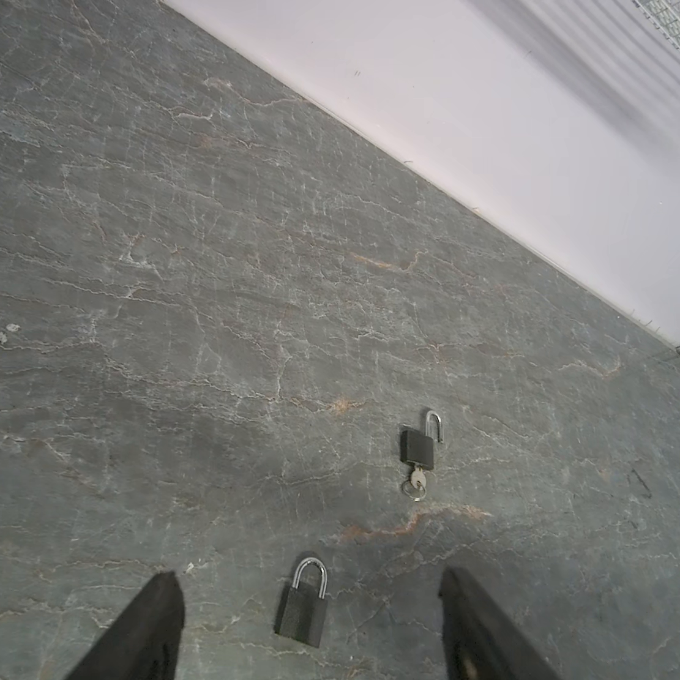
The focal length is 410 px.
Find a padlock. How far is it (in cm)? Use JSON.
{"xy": [302, 608], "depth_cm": 28.5}
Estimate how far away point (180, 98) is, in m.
0.424
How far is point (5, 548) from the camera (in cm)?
23.6
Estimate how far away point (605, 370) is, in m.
0.612
